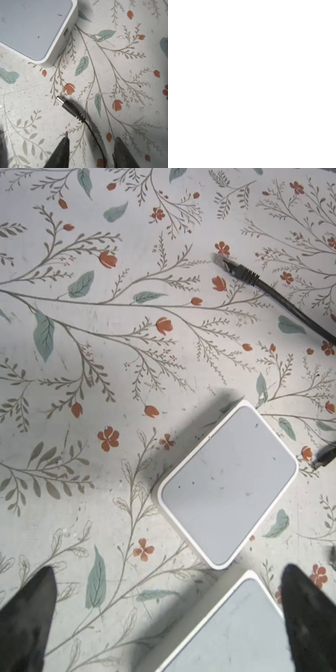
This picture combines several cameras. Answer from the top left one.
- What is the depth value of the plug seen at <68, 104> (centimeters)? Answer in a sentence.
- The plug seen at <68, 104> appears at a camera distance of 12.4 cm.
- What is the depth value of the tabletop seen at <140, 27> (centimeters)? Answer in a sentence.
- The tabletop seen at <140, 27> appears at a camera distance of 12.9 cm.
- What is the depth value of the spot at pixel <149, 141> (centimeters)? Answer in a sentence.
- The spot at pixel <149, 141> appears at a camera distance of 12.3 cm.
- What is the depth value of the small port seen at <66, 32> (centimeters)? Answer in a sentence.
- The small port seen at <66, 32> appears at a camera distance of 11.7 cm.
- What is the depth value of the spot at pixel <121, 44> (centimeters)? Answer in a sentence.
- The spot at pixel <121, 44> appears at a camera distance of 12.8 cm.
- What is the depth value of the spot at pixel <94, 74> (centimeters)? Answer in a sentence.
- The spot at pixel <94, 74> appears at a camera distance of 12.7 cm.
